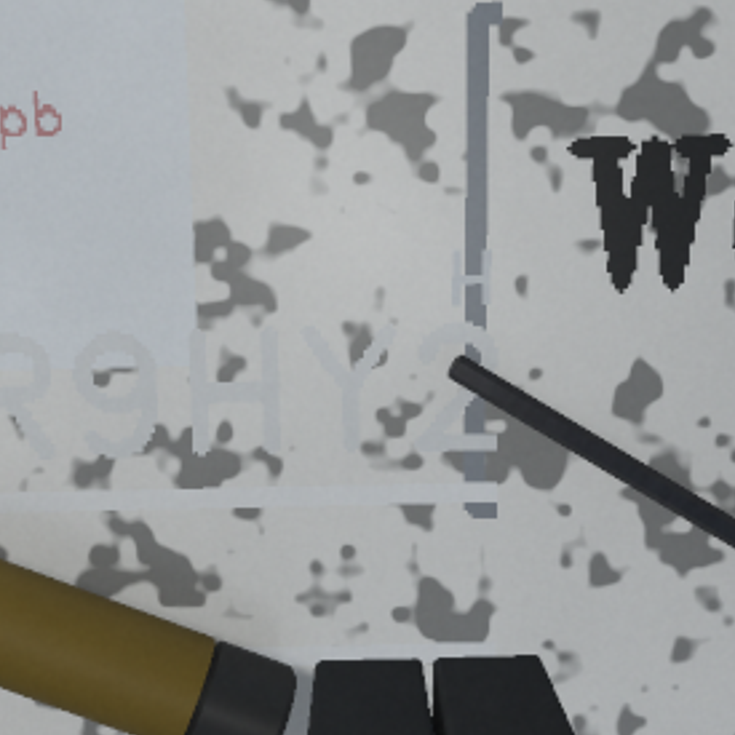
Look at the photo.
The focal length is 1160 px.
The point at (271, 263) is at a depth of 6.1 inches.
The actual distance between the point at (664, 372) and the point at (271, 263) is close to 2.2 inches.
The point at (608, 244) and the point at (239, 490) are 2.4 inches apart.
